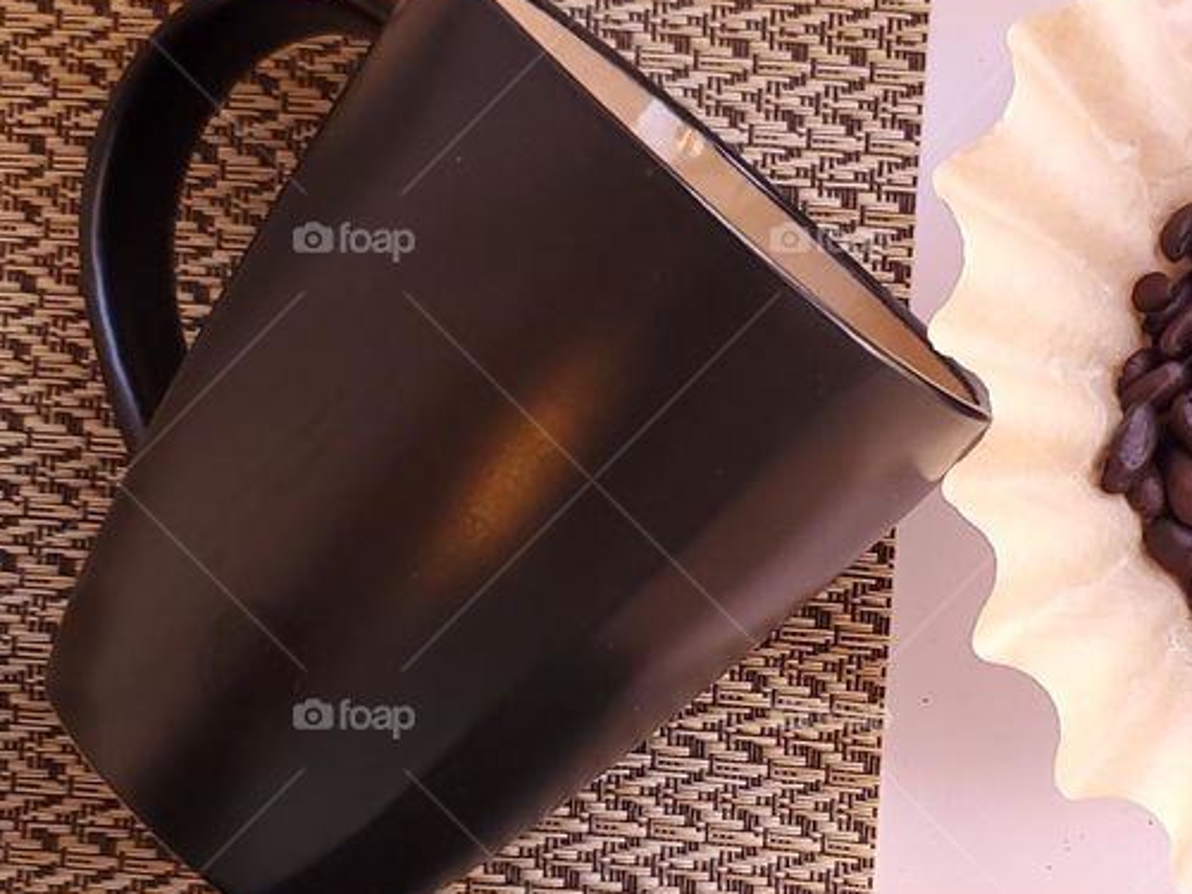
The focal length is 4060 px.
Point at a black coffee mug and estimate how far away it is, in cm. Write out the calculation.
Position in the image: (456, 447)
Opposite edges: (199, 868), (666, 108)
Size in pixels = √((666 − 199)² + (868 − 108)²) = 892 px
Real size ≈ 10.2 cm
Distance = focal length × real size / size in pixels = 4060 × 10.2 / 892 = 46.4 cm
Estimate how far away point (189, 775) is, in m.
0.50
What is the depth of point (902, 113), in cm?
55.6
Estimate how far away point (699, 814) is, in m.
0.55
